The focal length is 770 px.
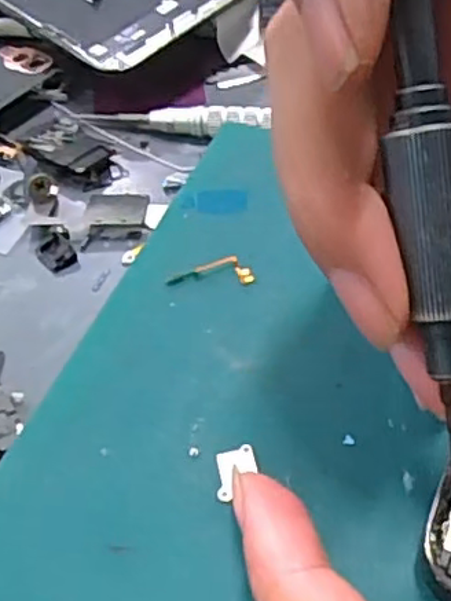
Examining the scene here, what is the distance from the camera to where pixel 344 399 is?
0.600 ft

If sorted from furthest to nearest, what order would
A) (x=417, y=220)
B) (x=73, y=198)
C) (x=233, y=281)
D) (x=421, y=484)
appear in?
1. (x=73, y=198)
2. (x=233, y=281)
3. (x=421, y=484)
4. (x=417, y=220)

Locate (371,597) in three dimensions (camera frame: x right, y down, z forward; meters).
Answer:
(0.030, 0.061, 0.155)

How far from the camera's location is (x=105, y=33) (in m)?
0.285

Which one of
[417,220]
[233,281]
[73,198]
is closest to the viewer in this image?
[417,220]

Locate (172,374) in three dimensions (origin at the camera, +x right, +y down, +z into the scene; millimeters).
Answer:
(-13, 19, 193)

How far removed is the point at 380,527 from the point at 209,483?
1.53 inches

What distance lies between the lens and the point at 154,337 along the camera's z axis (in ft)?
0.658

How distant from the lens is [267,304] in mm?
204

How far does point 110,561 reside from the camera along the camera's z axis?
6.45 inches

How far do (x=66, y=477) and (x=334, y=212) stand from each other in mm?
90

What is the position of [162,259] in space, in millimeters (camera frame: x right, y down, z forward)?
(-17, -11, 217)

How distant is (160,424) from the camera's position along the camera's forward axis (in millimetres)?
184

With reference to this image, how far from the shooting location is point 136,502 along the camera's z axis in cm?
17.2

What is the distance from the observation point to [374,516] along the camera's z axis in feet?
0.540

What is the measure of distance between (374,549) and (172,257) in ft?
0.318

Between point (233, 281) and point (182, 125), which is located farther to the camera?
point (182, 125)

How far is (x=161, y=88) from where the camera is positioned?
29.2 cm

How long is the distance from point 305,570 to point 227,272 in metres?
0.094

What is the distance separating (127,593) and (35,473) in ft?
0.121

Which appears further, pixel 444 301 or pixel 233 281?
pixel 233 281

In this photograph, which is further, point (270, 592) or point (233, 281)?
point (233, 281)

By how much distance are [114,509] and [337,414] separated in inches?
2.18
